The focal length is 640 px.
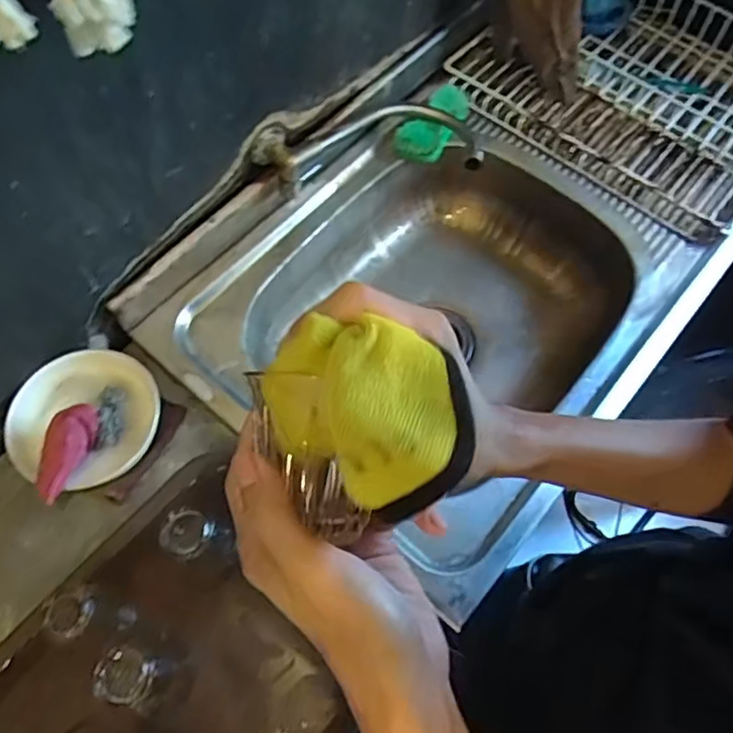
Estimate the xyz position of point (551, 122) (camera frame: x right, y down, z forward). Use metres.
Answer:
(0.262, -0.346, 0.895)

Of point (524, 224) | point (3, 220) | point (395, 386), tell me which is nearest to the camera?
point (395, 386)

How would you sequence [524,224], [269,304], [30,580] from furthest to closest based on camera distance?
[524,224] > [269,304] > [30,580]

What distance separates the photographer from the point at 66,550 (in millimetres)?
670

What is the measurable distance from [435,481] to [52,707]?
0.551 metres

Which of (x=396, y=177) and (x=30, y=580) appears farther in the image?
(x=396, y=177)

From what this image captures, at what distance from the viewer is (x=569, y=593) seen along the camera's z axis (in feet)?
1.586

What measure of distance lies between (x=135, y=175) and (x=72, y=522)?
364 millimetres

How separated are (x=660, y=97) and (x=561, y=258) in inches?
10.15

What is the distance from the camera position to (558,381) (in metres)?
0.866

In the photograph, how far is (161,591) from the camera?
0.662 m

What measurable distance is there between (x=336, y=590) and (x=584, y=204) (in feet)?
2.535

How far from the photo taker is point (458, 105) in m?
0.914

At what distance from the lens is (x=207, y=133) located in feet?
2.230

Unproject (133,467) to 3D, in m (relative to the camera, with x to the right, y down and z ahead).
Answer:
(-0.248, 0.107, 0.695)

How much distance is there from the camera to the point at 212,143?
69.7 cm

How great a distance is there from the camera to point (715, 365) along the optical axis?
105.1 cm

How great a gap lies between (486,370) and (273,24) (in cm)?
51.4

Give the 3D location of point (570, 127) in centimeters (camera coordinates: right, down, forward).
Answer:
(29.2, -34.3, 90.3)

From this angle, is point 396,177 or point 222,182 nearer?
point 222,182

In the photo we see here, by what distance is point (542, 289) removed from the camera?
946mm

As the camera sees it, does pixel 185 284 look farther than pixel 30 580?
Yes

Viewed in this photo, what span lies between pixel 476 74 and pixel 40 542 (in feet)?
2.757
